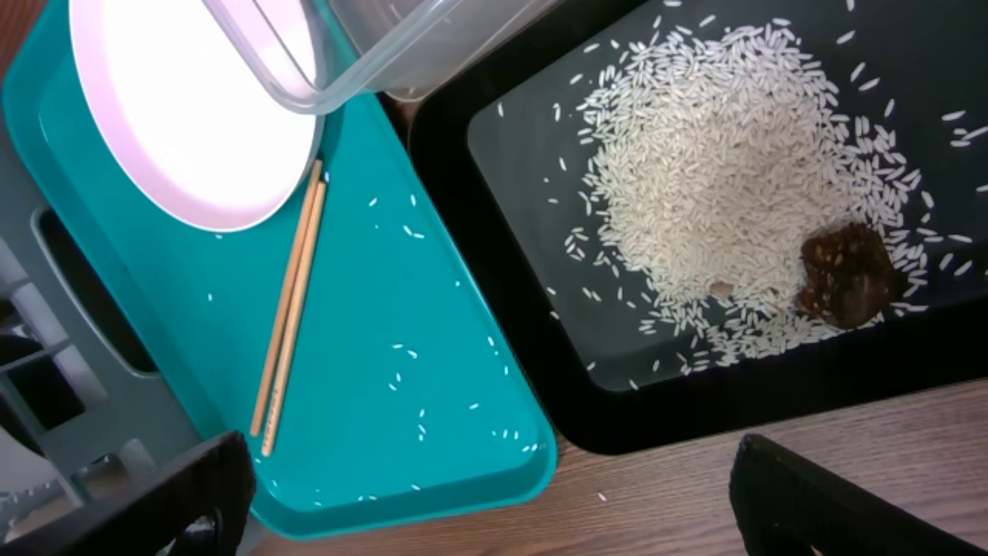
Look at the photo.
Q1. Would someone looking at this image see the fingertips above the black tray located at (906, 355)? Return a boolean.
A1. False.

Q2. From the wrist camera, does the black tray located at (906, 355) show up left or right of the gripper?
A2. The black tray located at (906, 355) is positioned to the gripper's right.

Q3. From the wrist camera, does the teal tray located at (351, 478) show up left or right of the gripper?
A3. The teal tray located at (351, 478) is positioned to the gripper's left.

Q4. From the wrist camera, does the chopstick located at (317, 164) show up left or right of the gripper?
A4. The chopstick located at (317, 164) is positioned to the gripper's left.

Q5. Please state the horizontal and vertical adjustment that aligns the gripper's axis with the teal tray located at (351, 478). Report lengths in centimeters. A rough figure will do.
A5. The sideways and vertical offset from the gripper's axis to the teal tray located at (351, 478) is 11 centimeters to the left and 22 centimeters down.

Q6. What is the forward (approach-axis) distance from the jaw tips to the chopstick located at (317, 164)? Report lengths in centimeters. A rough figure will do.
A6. Along where the gripper points, the separation between its tips and the chopstick located at (317, 164) is 22 centimeters.

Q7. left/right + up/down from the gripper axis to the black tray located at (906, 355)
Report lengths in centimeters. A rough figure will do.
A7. The alignment correction needed for the black tray located at (906, 355) in the gripper's own frame is 17 centimeters to the right and 5 centimeters down.

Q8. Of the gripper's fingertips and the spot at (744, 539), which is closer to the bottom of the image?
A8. The spot at (744, 539) is closer to the bottom edge than the gripper's fingertips.

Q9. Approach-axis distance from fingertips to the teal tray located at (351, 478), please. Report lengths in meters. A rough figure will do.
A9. The remaining forward travel before the fingers are even with the teal tray located at (351, 478) is 0.21 meters.

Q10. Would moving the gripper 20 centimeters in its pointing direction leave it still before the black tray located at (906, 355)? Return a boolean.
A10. false

